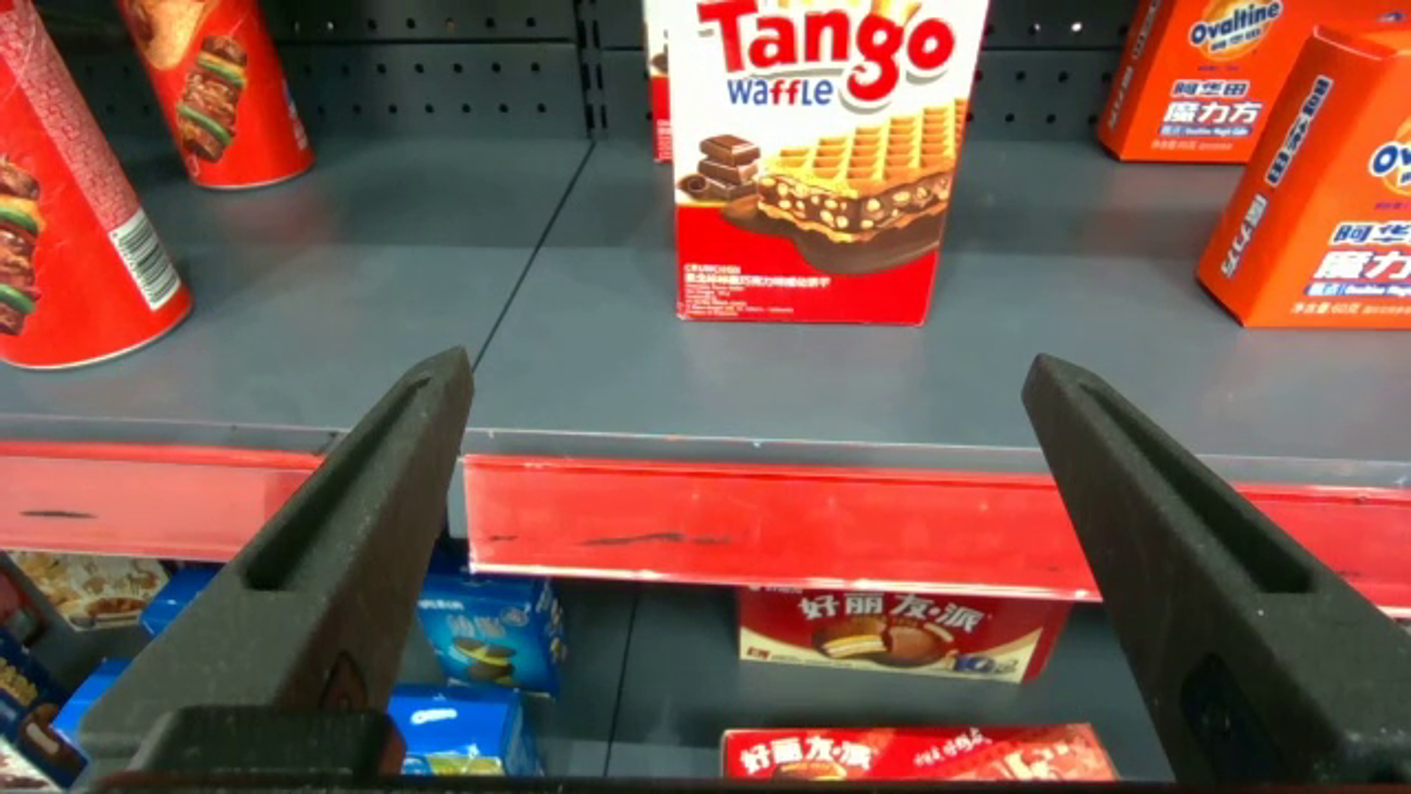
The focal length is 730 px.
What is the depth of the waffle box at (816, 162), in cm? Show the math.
Actual size ≈ 9.6 cm
Endpoints: (673, 162), (957, 162)
Size in the image = 957 - 673 = 284 px
Depth = focal length × actual size / size in the image = 730 × 9.6 / 284 = 24.7 cm
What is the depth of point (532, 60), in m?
0.445
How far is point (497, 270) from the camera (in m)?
0.325
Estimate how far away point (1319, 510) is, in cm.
21.5
